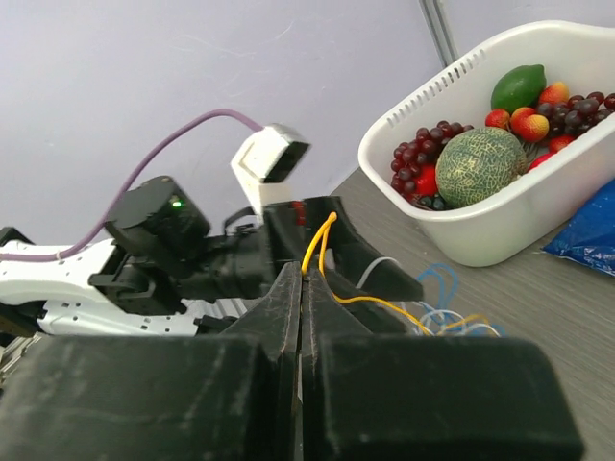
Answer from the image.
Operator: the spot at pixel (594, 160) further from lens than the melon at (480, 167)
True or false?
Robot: False
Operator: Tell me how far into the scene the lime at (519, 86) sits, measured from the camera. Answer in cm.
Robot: 56.3 centimetres.
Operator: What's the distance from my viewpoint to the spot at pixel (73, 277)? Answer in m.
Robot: Somewhere near 0.372 metres.
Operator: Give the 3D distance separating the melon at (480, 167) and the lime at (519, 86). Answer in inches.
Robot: roughly 7.4 inches
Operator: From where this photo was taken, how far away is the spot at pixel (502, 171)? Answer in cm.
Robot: Its depth is about 47.5 centimetres.
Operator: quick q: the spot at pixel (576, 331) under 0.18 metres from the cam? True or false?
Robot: False
